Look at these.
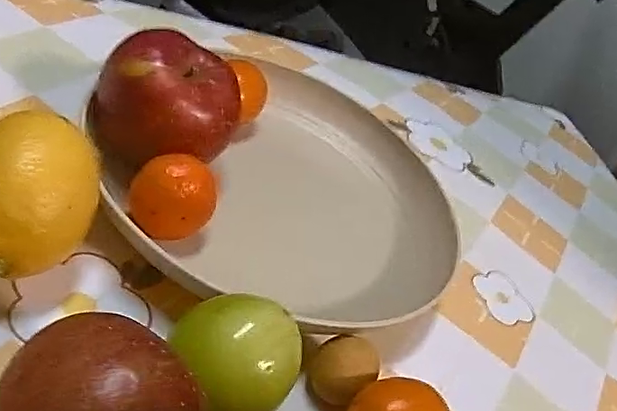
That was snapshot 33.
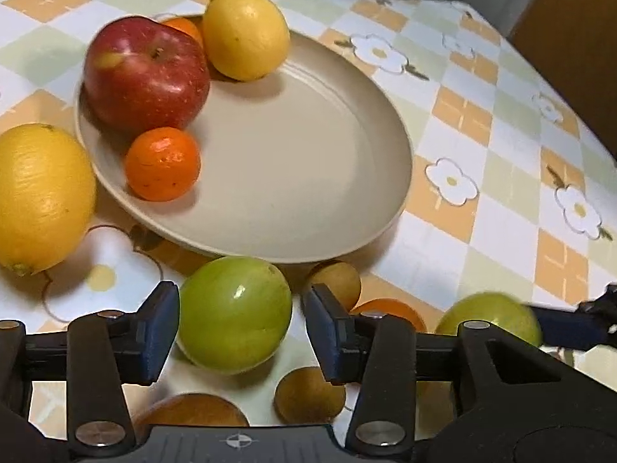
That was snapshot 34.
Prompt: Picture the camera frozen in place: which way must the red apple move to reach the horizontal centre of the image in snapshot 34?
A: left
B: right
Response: B

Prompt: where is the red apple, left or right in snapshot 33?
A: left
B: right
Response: A

